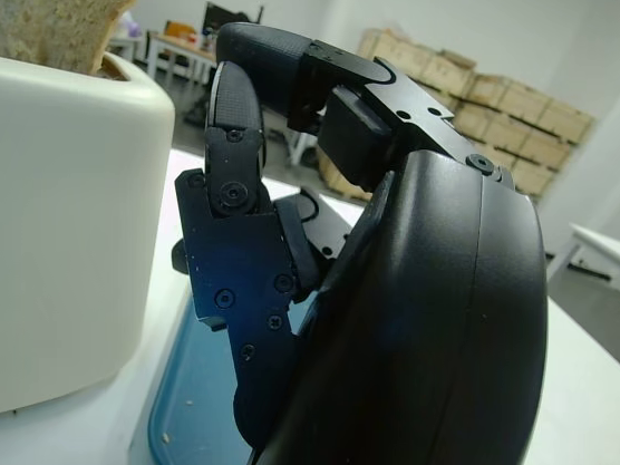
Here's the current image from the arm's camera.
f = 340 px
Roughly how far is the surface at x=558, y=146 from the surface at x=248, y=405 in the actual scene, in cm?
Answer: 353.5cm.
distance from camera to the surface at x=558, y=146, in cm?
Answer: 280.9cm.
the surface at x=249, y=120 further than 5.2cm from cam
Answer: Yes.
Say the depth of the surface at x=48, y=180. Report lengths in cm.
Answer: 11.6cm.
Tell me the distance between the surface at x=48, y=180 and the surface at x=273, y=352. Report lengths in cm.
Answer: 10.4cm.
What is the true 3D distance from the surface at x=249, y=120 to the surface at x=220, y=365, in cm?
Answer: 19.0cm.
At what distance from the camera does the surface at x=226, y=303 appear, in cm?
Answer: 7.3cm.
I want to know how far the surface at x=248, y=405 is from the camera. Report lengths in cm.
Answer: 6.8cm.
